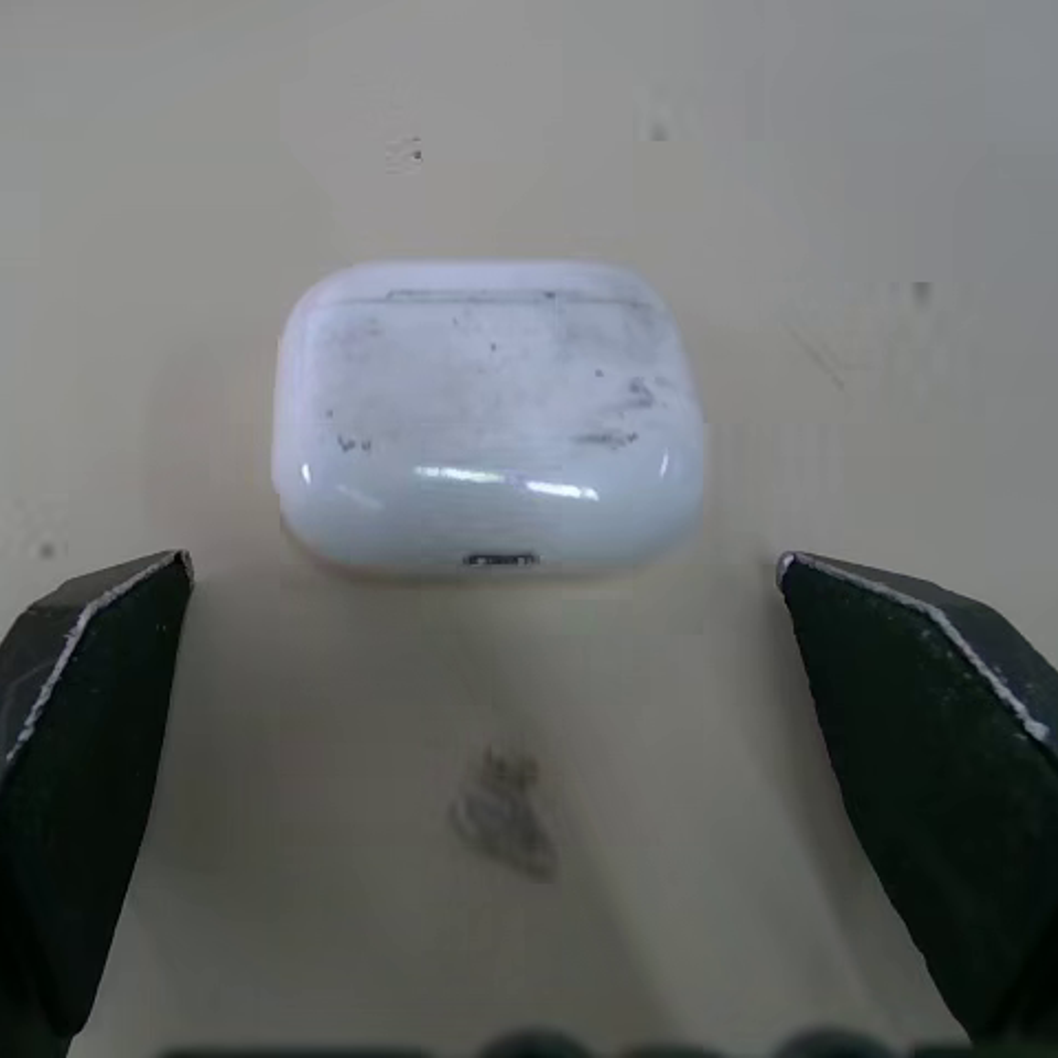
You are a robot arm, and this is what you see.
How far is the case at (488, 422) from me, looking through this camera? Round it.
0.10 meters.
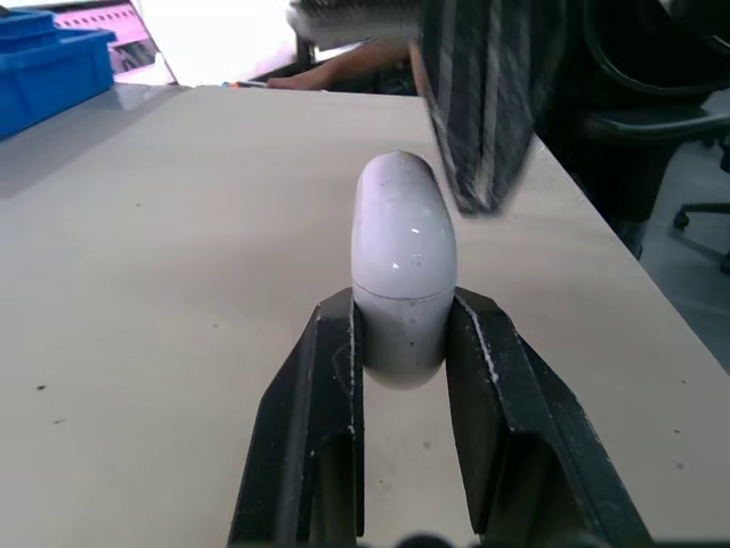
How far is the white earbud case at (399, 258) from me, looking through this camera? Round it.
0.08 meters.
